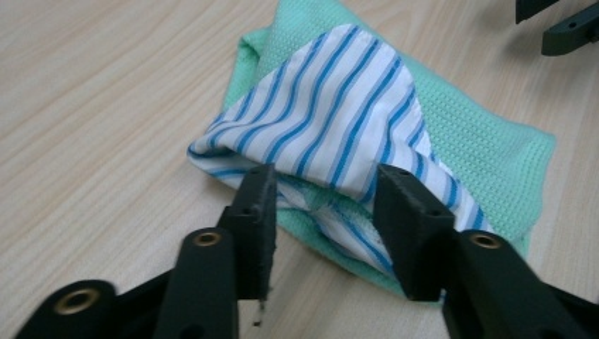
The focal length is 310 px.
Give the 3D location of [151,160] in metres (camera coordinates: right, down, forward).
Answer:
(-0.076, -0.004, 0.159)

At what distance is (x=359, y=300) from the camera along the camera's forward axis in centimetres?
13.6

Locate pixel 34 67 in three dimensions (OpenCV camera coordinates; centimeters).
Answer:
(-15.7, -6.1, 18.1)

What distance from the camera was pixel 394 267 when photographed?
0.083m

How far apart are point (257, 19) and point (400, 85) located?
0.134 m

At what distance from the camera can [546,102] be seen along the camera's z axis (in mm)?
193

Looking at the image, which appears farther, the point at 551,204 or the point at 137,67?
the point at 137,67

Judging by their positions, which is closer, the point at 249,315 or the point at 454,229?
the point at 454,229

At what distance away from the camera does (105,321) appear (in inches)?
2.03

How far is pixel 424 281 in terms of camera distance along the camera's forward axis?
0.073 m

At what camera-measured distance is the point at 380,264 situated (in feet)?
0.330

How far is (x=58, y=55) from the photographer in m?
0.186

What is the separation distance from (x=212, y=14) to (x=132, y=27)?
2.08 inches

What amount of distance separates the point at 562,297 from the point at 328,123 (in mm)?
74

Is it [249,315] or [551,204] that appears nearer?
[249,315]

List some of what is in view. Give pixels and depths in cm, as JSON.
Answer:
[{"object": "green cloth", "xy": [488, 151], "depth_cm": 13.6}, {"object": "striped cloth", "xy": [332, 113], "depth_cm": 10.6}]

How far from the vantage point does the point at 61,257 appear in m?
0.136

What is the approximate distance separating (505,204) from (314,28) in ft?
0.401
